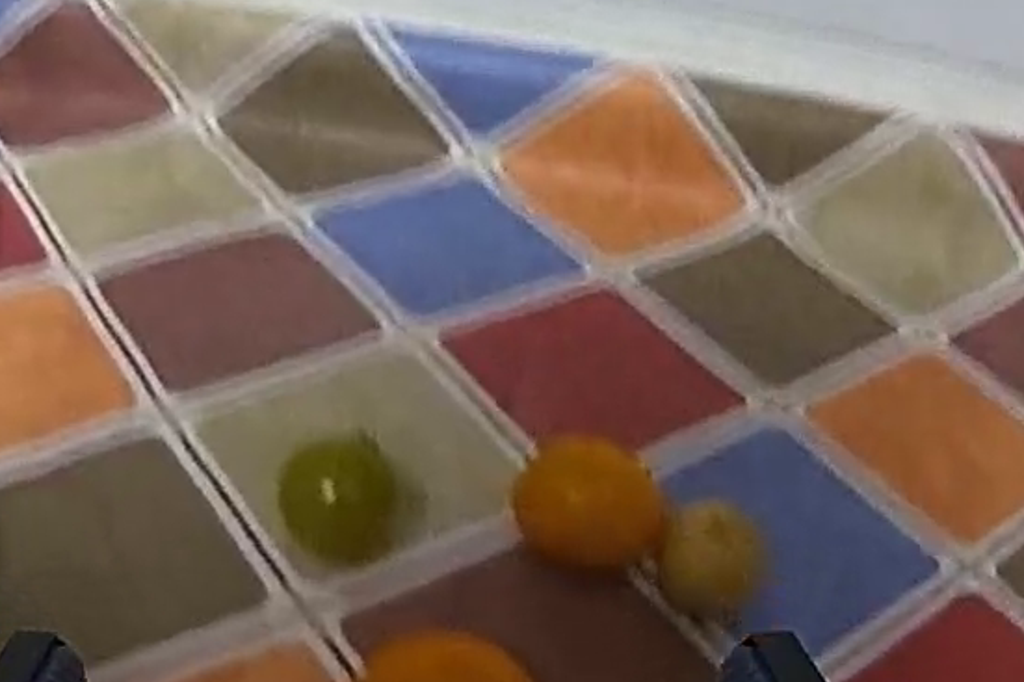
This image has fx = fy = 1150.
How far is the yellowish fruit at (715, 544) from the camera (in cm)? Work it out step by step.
True span ≈ 2.6 cm
Edge pixels: (697, 615), (727, 502)
Span in the image = √((727 − 697)² + (615 − 502)²) = 117 px
Depth = focal length × true span ÷ span in the image = 1150 × 2.6 ÷ 117 = 25.6 cm
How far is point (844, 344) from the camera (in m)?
0.346
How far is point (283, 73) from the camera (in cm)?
41.3
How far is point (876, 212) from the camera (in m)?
0.386
